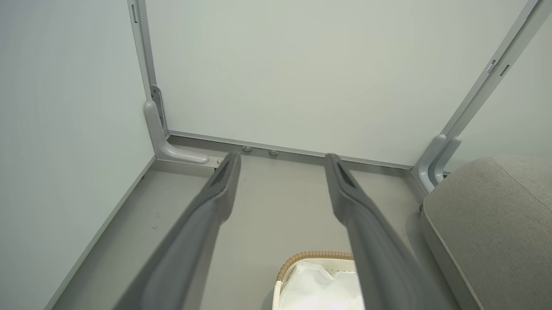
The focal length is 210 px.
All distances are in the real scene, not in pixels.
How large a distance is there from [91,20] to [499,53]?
3.134 ft

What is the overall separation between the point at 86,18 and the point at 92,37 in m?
0.029

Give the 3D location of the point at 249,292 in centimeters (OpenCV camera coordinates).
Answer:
(-5.6, 31.8, 45.3)

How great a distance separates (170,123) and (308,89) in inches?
18.19

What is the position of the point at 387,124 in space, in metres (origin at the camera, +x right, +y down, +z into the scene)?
(0.370, -0.078, 0.692)

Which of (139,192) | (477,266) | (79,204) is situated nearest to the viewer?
(79,204)

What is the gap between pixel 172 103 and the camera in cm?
65.3

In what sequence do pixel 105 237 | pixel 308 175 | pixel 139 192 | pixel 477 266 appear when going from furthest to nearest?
pixel 308 175 → pixel 139 192 → pixel 105 237 → pixel 477 266

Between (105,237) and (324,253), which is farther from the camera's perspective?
(105,237)

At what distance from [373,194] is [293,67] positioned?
1.704ft

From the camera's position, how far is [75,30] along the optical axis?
291 millimetres

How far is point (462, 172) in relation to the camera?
498mm

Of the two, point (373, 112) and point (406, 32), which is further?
point (373, 112)

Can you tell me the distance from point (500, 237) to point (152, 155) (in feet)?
2.713

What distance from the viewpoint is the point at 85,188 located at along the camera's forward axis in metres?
0.364

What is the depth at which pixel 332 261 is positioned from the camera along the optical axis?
0.404m

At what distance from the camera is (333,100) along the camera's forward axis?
0.644 meters

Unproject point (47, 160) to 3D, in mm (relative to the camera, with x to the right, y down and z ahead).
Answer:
(-325, 18, 283)

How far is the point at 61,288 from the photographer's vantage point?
13.05 inches

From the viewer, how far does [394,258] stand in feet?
0.187

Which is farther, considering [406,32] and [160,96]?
[160,96]

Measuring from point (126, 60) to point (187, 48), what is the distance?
17.7 cm

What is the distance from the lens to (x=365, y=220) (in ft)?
0.224
